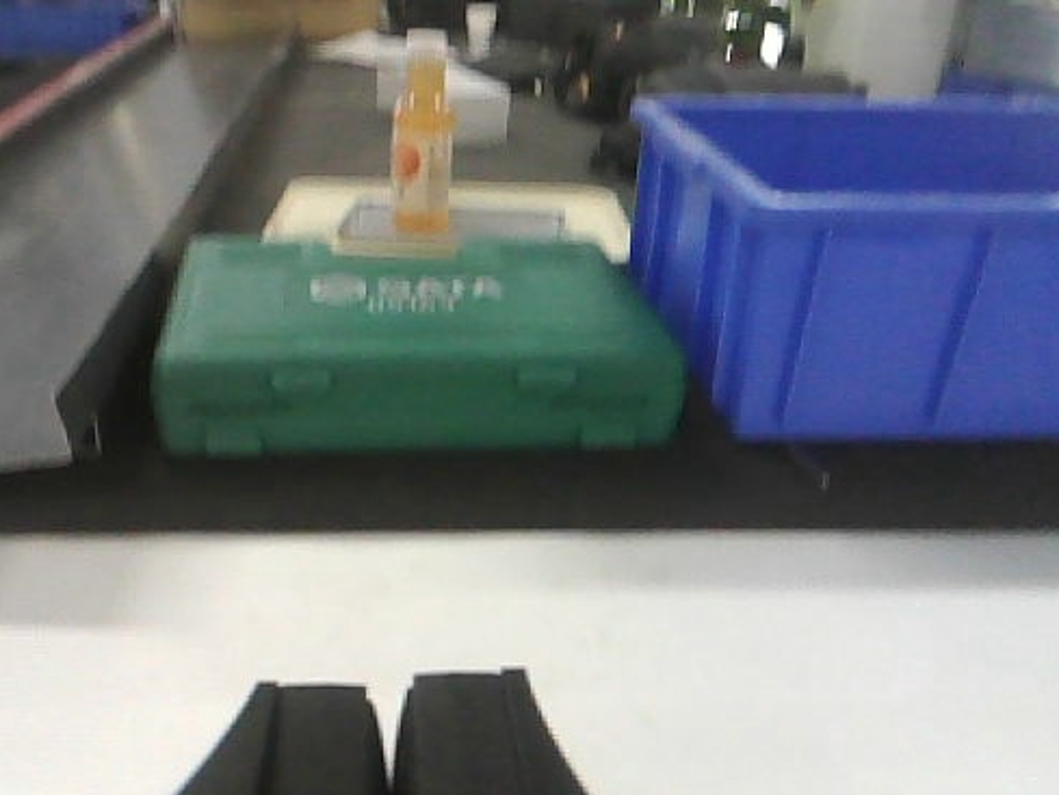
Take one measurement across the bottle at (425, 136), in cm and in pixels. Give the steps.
True size ≈ 6.2 cm
Endpoints: (393, 135), (454, 138)
Apparent size = sqrt((454 - 393)^2 + (138 - 135)^2) = 61 px
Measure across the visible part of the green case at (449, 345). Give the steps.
True size ≈ 32.8 cm
Endpoints: (161, 345), (674, 345)
Apparent size = 674 - 161 = 513 px
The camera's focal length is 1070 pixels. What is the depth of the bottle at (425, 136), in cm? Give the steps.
Distance = focal length * true size / apparent size = 1070 * 6.2 / 61 = 108.8 cm
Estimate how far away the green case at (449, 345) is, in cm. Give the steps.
Distance = focal length * true size / apparent size = 1070 * 32.8 / 513 = 68.4 cm
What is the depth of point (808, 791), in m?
0.505
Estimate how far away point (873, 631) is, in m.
0.612
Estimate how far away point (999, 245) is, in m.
0.651
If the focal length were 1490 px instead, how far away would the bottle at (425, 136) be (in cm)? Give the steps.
Distance = focal length * true size / apparent size = 1490 * 6.2 / 61 = 151.4 cm
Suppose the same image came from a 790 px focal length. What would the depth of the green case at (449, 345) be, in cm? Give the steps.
Distance = focal length * true size / apparent size = 790 * 32.8 / 513 = 50.5 cm
